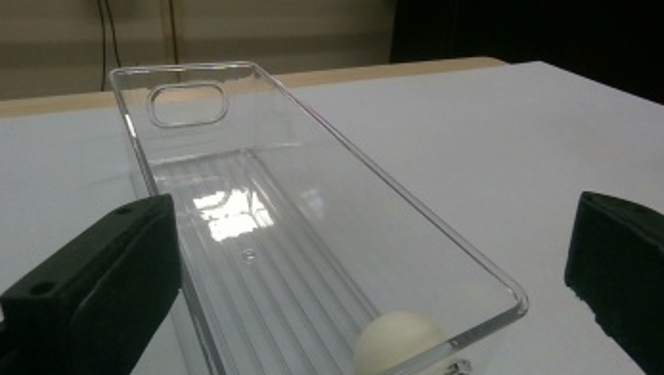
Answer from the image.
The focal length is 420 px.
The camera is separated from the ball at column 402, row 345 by 151 millimetres.
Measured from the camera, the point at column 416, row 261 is 183 millimetres away.
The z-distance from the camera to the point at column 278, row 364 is 188 millimetres.
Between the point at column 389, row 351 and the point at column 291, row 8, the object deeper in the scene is the point at column 291, row 8.
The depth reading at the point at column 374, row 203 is 203 millimetres.
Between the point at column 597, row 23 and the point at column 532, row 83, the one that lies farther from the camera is the point at column 597, row 23.
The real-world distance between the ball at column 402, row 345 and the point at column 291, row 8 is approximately 1643 millimetres.
